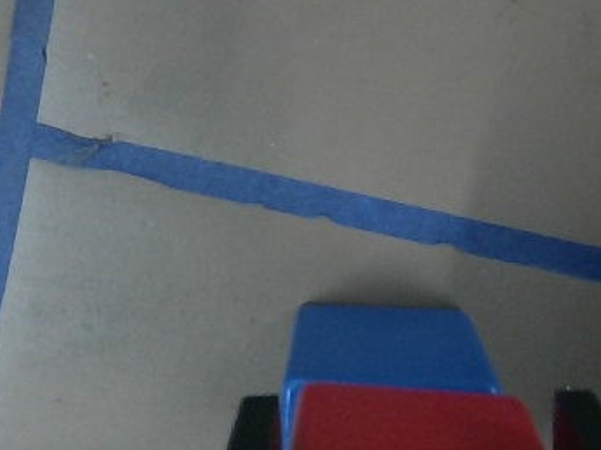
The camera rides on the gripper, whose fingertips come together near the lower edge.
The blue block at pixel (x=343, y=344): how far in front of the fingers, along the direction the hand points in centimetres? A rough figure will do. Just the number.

4

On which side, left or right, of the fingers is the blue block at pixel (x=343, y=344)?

left

